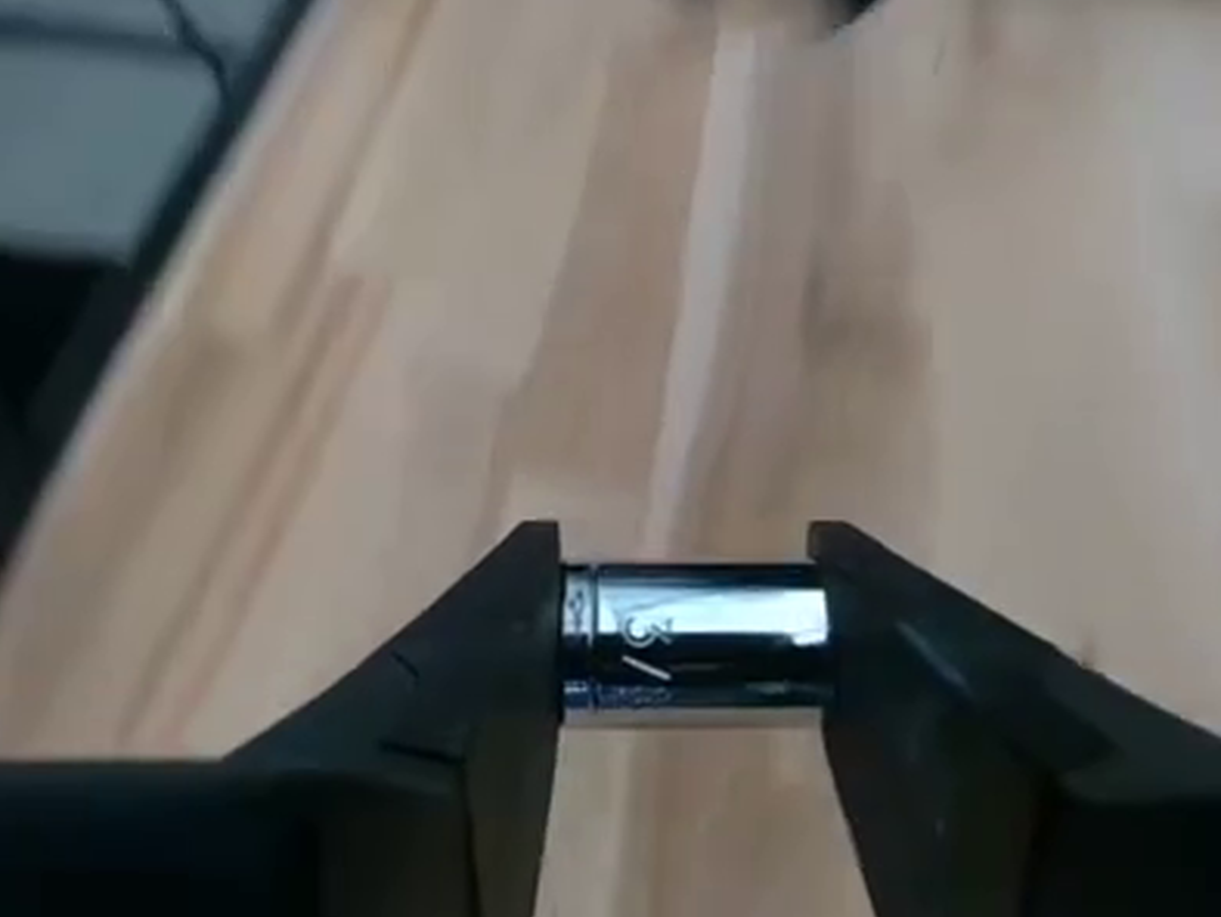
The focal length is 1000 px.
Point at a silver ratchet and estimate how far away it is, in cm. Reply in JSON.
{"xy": [698, 639], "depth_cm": 9.4}
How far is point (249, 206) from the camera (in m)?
0.38
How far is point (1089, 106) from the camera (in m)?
0.43
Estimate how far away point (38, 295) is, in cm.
53.1
